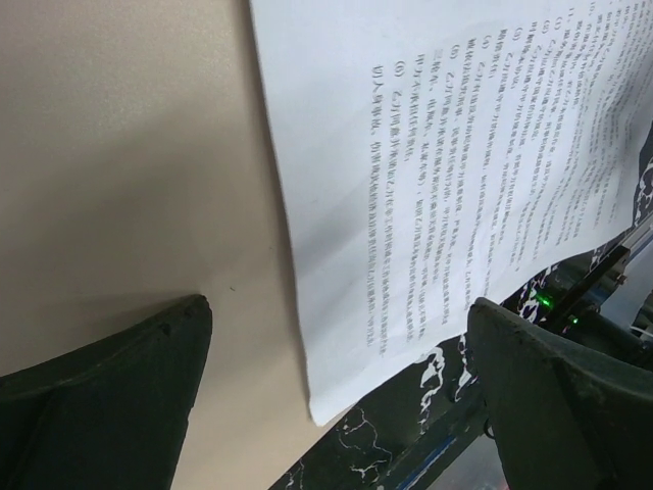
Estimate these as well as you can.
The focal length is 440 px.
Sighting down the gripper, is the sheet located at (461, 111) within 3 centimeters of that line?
no

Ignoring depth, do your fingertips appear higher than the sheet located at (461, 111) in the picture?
no

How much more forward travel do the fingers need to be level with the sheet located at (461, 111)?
75 millimeters

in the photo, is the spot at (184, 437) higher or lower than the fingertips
lower

